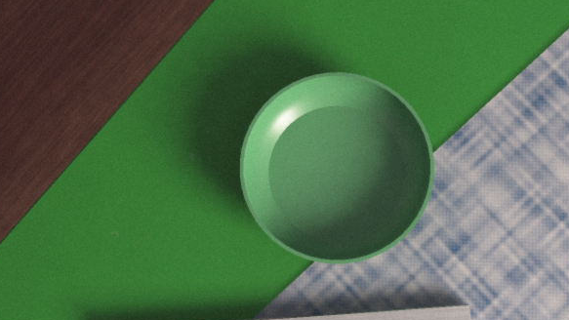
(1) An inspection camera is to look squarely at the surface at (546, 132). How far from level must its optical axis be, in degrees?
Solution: 90°
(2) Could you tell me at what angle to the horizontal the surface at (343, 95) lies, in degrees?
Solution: 42°
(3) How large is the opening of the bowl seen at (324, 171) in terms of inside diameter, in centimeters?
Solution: 9 cm
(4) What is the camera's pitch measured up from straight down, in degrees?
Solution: 11°
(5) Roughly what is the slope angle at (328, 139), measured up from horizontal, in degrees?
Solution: 0°
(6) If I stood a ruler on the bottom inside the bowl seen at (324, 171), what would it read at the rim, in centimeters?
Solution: 2 cm
